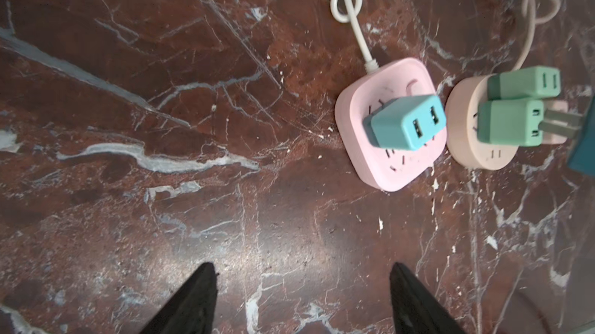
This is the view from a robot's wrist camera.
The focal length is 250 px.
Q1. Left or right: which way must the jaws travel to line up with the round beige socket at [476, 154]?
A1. Right

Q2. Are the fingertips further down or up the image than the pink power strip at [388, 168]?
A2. Down

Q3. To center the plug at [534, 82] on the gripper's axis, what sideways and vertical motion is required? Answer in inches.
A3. Right by 8.5 in / up by 0.9 in

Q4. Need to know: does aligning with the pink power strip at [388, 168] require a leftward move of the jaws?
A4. No

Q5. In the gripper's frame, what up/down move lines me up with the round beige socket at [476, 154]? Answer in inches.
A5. Down by 2.1 in

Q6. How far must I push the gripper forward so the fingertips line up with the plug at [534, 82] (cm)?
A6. ~16.7 cm

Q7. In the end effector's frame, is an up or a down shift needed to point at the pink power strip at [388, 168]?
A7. Down

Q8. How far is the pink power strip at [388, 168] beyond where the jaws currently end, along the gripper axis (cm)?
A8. ~12.5 cm

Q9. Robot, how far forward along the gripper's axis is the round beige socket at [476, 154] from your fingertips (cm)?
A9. ~17.1 cm

